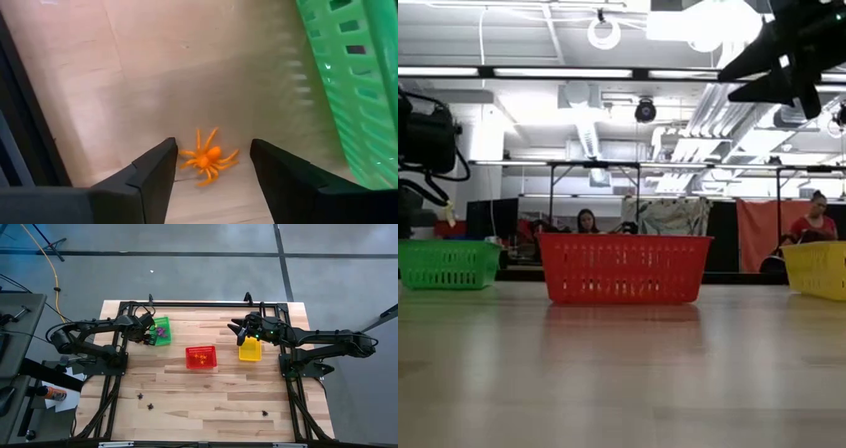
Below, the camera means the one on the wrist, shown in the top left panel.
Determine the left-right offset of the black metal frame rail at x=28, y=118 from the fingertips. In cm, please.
9.4cm to the left
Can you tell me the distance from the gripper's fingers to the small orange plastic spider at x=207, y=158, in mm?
approximately 11mm
